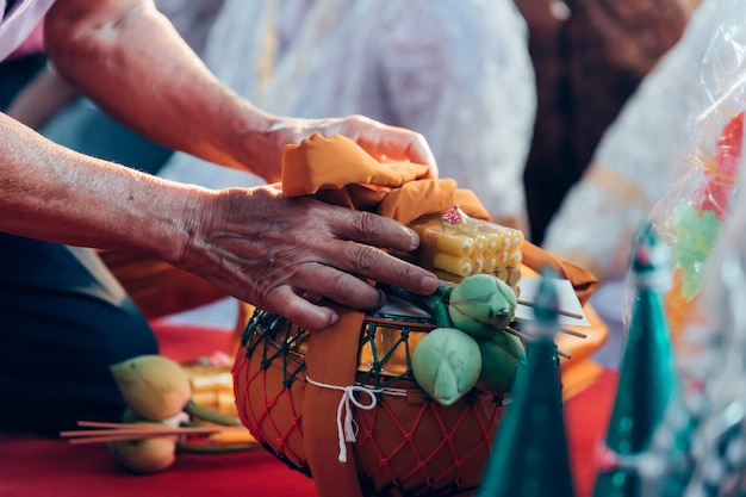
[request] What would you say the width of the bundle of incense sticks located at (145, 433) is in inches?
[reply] 0.5 inches
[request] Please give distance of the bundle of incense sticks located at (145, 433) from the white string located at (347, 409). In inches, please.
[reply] 12.4 inches
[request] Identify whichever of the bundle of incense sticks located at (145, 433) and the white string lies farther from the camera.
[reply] the bundle of incense sticks
